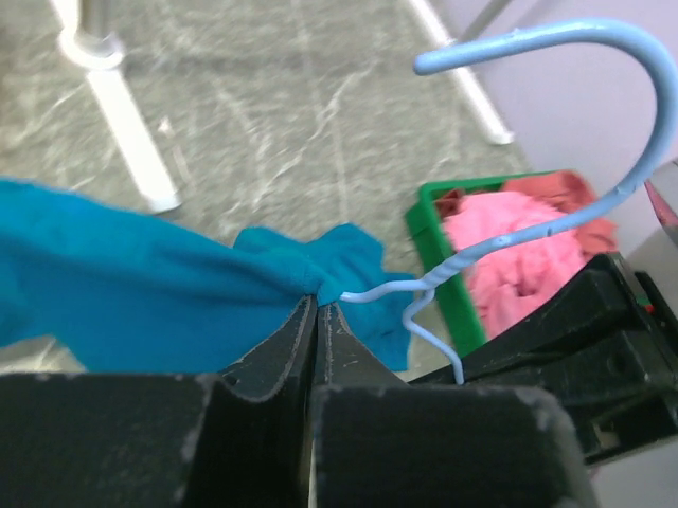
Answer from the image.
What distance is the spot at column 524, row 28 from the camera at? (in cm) 72.6cm
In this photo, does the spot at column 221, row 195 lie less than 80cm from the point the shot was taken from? yes
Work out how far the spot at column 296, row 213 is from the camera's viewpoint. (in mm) 481mm
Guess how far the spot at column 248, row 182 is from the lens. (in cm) 46.6cm
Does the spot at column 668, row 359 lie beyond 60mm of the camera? yes
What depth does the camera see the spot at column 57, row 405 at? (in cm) 3.2cm
